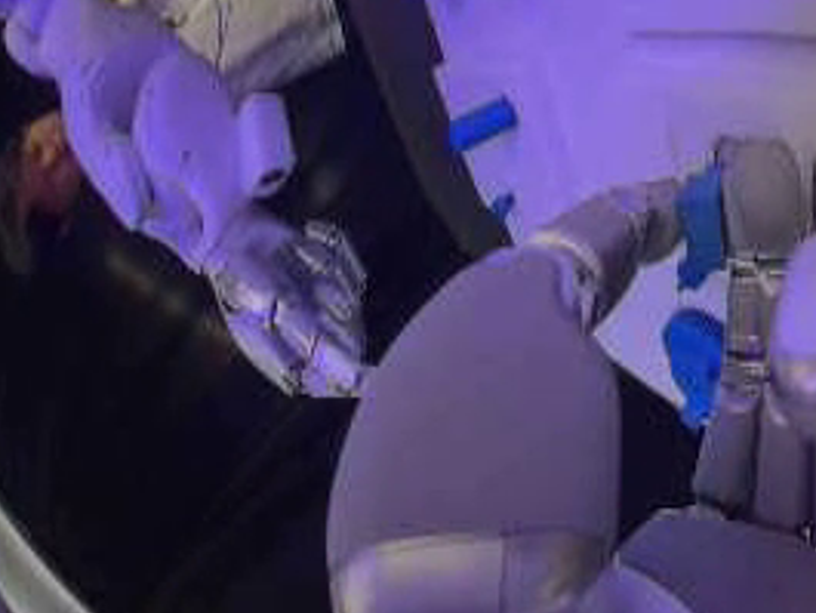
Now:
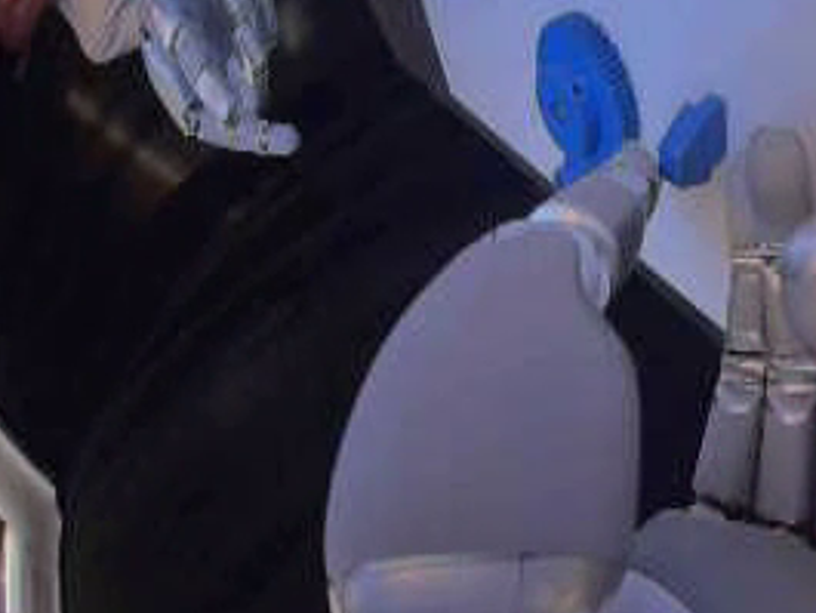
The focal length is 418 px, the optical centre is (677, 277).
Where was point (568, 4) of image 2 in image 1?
[691, 303]
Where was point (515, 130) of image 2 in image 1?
[622, 357]
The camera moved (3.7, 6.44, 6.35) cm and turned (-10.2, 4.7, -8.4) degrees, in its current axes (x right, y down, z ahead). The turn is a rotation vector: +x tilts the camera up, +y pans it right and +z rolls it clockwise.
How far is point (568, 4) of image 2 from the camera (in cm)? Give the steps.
Same point in image 1: (691, 303)
Lens distortion: too large to triangulate
Depth ≈ 16.1 cm
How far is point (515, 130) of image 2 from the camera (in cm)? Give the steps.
Same point in image 1: (622, 357)
Lens distortion: too large to triangulate
Depth ≈ 26.9 cm
